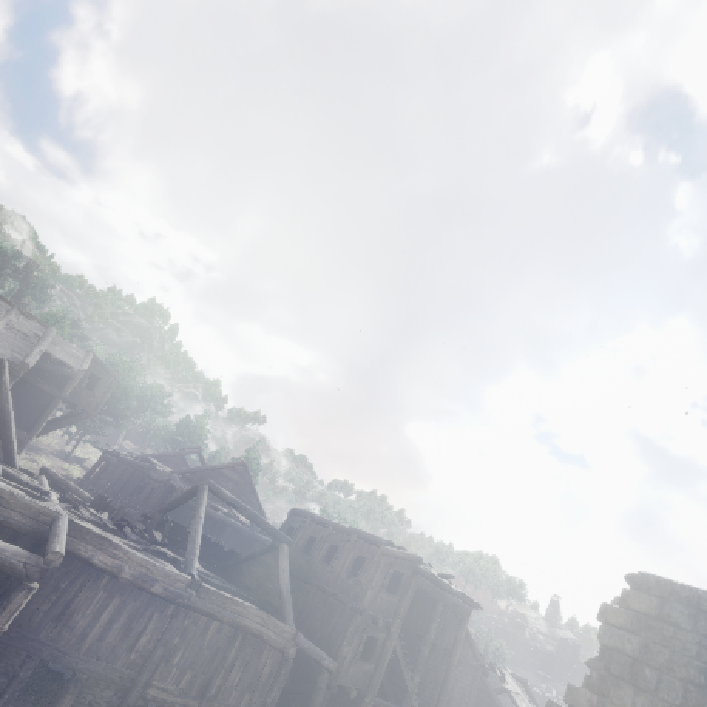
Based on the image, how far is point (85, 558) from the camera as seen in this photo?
15.6m

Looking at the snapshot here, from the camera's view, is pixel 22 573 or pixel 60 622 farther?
pixel 60 622

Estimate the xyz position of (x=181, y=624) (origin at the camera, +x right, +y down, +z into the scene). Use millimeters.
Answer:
(-5578, 8969, 16898)

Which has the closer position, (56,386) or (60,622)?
(60,622)

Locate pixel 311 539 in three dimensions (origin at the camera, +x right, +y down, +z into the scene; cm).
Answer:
(-214, 1005, 2693)

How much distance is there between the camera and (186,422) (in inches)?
2475

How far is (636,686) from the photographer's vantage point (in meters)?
8.70

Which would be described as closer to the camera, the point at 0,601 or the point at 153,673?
the point at 0,601

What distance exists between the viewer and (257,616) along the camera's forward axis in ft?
60.0

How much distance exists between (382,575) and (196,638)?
8.24 metres

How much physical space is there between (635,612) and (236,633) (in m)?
13.6

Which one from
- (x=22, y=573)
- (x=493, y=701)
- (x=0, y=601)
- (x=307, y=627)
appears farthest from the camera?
(x=493, y=701)

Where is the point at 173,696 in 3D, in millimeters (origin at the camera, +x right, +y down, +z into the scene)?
(-5678, 11066, 16485)

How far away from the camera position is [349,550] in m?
24.0

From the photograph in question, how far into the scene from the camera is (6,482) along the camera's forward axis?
16.9 m

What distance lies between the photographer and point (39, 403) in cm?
3114

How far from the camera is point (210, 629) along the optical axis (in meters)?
17.4

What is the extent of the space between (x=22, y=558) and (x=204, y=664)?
7531mm

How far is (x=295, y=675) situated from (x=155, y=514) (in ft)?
34.4

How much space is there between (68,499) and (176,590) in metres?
6.63

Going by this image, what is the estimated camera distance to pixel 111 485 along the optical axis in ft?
137

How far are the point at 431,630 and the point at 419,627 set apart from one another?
2.73 m

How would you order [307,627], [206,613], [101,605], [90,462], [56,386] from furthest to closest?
1. [90,462]
2. [56,386]
3. [307,627]
4. [206,613]
5. [101,605]
